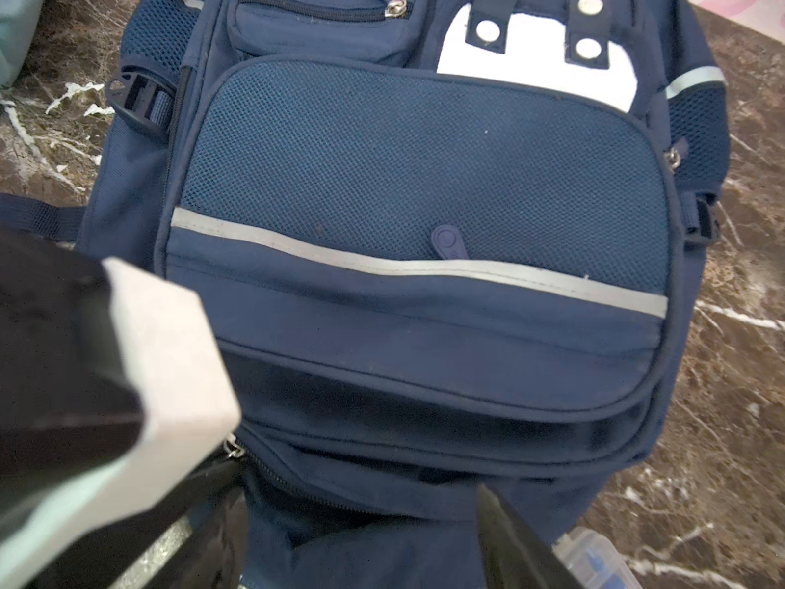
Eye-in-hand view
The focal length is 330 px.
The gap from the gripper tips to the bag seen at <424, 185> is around 0.125 metres.
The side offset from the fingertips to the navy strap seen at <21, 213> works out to 0.216 metres left.
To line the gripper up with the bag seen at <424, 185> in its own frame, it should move 0.033 metres right and 0.060 metres up.
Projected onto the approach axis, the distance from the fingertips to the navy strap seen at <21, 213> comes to 0.153 metres.
